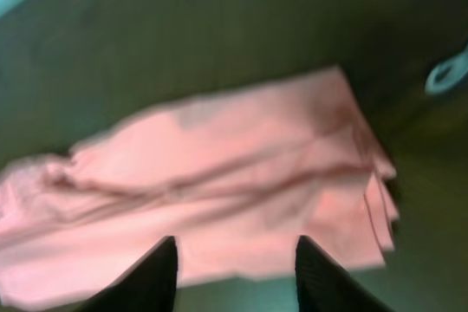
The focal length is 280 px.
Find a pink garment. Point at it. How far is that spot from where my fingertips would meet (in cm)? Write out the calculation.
Where the fingertips would meet: pixel (236, 258), depth ≈ 9.5 cm
Pink garment: pixel (250, 168), depth ≈ 23.4 cm
Forward = object depth − fingertip depth = 23.4 − 9.5 = 13.9 cm
Right of the fingertips ≈ 1.1 cm
Down from the fingertips ≈ -2.3 cm
Straight-line distance = √(forward² + right² + down²) = √(13.9² + 1.1² + (-2.3)²) = 14.1 cm
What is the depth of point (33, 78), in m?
0.381
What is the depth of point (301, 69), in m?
0.233
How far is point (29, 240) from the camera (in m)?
0.326
